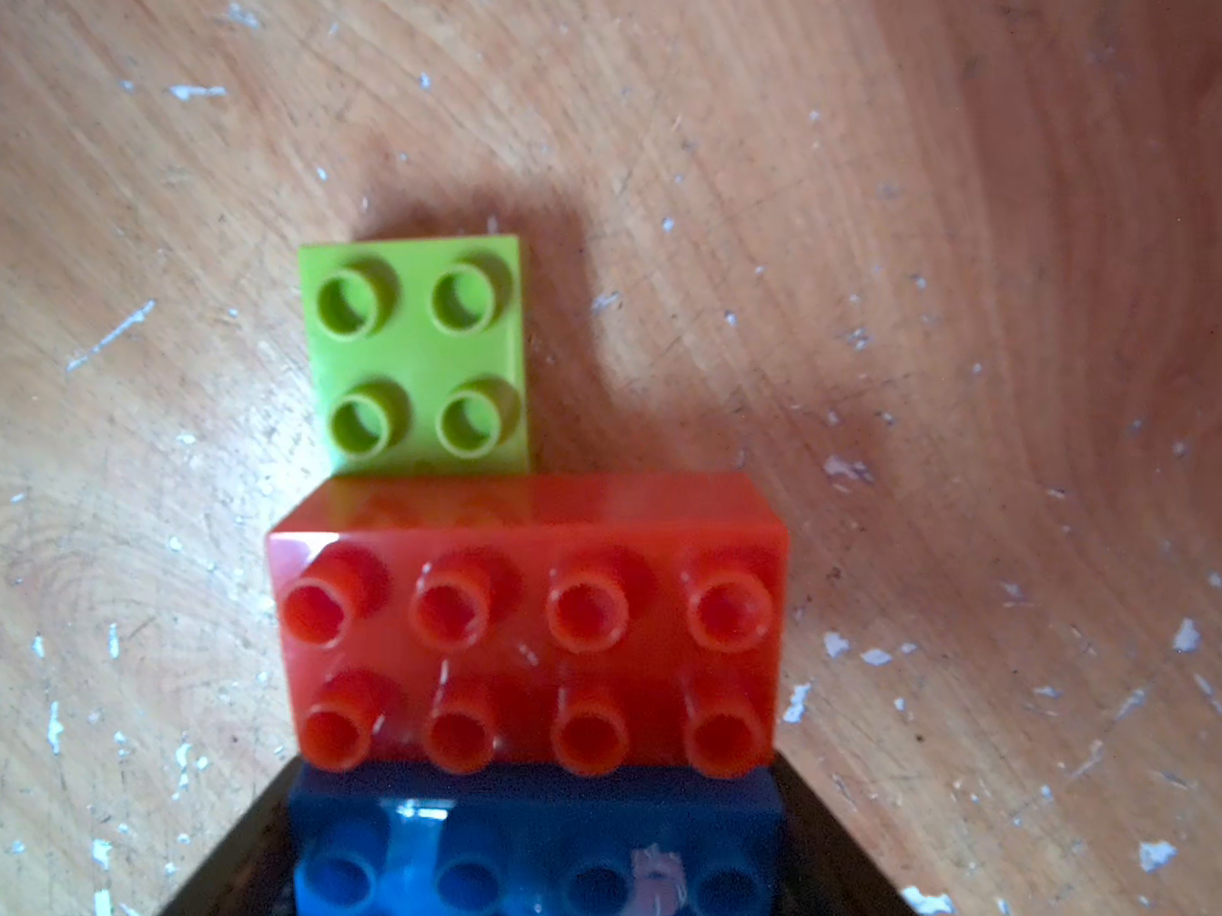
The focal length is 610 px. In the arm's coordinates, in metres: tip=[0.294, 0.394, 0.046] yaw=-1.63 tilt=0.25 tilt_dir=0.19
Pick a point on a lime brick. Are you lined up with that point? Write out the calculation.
Lime brick: pixel (412, 305)
Where the gripper would land: (541, 787)
Offset right in the picture ≈ -0.019 m
Offset up in the picture ≈ 0.068 m
Picture right, in the arm's axes = (cos(yaw), sin(yaw)) = (cos(-1.63), sin(-1.63)) = (-0.059, -0.998)
Picture up, in the arm's axes = (-sin(yaw), cos(yaw)) = (0.998, -0.059)
Move = offset right * picture right + offset up * picture up = -0.019 * (-0.059, -0.998) + 0.068 * (0.998, -0.059) = (0.069, 0.015) m
New position = tip + move = (0.294, 0.394) + (0.069, 0.015) = (0.363, 0.409) m
Length of the move = sqrt(0.069^2 + 0.015^2) = 0.071 m
Lined up (within 0.02 m)? 0.071 >= 0.02, so no
